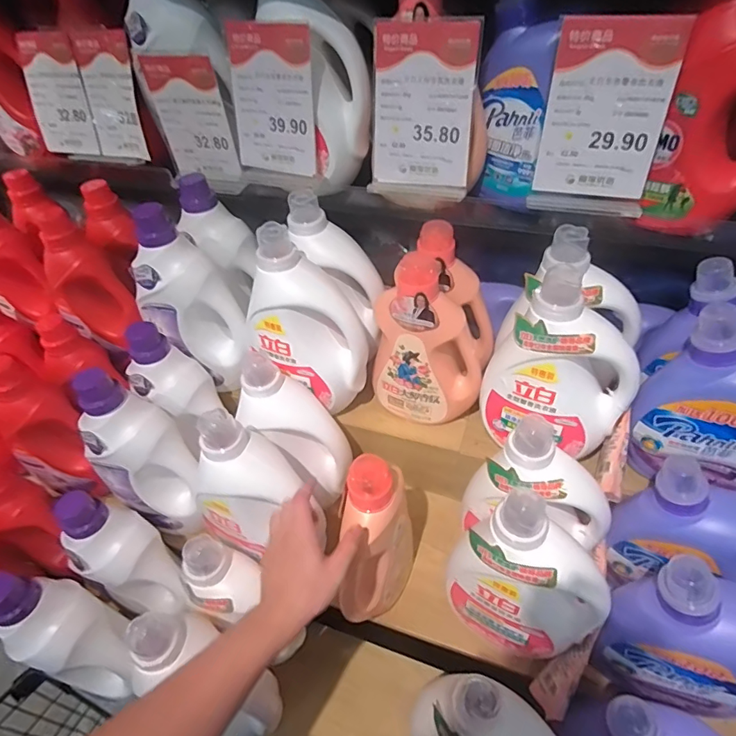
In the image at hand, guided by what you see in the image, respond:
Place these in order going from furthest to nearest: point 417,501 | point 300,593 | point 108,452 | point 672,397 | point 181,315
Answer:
point 417,501
point 181,315
point 108,452
point 672,397
point 300,593

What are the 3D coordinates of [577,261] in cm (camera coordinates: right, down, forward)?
(29.8, -15.2, 68.2)

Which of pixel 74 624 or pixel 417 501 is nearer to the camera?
pixel 74 624

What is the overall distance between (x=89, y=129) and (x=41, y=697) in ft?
3.774

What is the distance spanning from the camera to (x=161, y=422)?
0.759 metres

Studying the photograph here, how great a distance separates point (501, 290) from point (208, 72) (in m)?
0.616

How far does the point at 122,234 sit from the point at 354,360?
538mm

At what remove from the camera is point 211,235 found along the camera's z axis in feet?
2.757

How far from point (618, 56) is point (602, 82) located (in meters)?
0.031

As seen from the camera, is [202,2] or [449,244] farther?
[202,2]

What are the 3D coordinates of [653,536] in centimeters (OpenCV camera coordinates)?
(38.9, 22.9, 65.4)

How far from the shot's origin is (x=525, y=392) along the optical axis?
691 mm

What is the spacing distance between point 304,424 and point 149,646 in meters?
0.358

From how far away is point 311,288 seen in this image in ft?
2.446

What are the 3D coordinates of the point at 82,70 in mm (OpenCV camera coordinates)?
(-532, -555, 895)

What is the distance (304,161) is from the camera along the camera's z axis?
31.21 inches

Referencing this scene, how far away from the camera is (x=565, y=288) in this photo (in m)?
0.615

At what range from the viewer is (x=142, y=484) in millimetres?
784

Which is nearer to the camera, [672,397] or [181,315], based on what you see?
[672,397]

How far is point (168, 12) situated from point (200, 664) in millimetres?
898

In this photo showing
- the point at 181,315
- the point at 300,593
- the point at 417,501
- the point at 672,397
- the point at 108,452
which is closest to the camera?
the point at 300,593

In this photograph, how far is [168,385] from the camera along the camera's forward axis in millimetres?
798

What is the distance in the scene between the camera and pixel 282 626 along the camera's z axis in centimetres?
50.2
